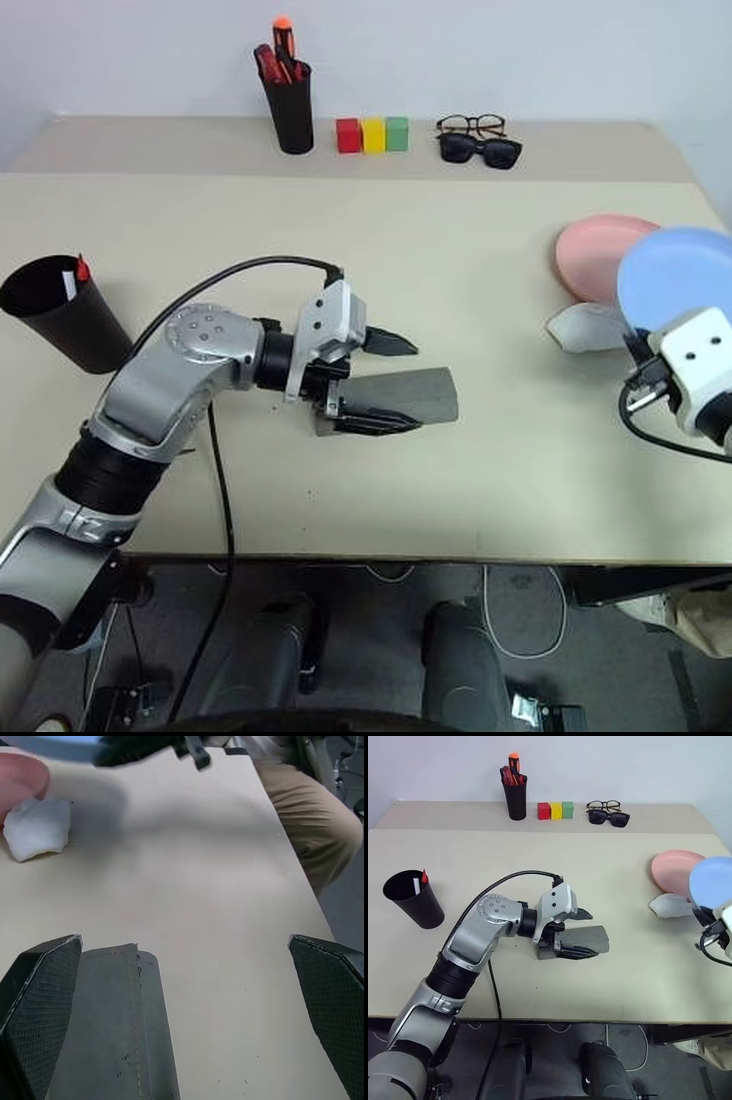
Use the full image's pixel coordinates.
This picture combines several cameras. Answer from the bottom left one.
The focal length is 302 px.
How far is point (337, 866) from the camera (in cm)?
82.1
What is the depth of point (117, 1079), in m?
0.136
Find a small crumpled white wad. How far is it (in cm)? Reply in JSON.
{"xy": [38, 827], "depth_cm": 30.7}
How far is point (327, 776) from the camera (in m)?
0.851
